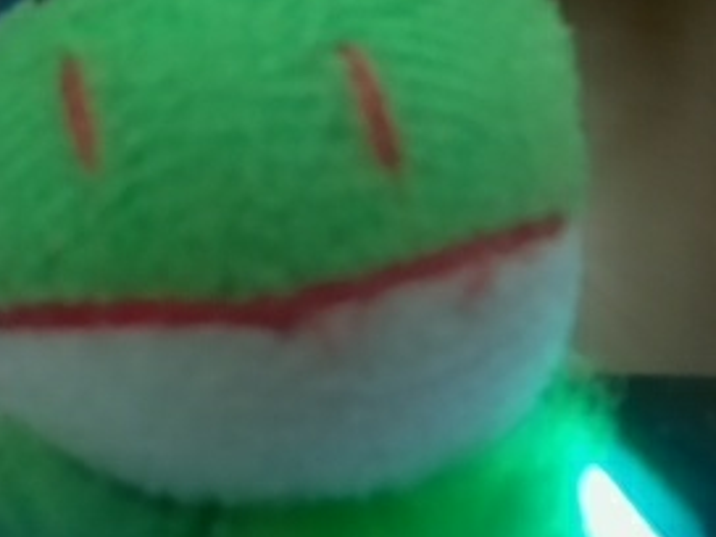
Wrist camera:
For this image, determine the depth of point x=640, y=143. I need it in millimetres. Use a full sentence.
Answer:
The distance between the lens and point x=640, y=143 is 231 millimetres.
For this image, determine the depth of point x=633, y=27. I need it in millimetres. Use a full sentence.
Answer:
The distance between the lens and point x=633, y=27 is 232 millimetres.
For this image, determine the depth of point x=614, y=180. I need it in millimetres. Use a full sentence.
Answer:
The distance between the lens and point x=614, y=180 is 231 millimetres.
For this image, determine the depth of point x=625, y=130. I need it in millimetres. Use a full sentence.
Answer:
The distance between the lens and point x=625, y=130 is 231 millimetres.
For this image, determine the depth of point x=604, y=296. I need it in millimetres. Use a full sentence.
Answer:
The distance between the lens and point x=604, y=296 is 232 millimetres.
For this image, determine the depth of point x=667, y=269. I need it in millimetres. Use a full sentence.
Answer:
The distance between the lens and point x=667, y=269 is 231 millimetres.
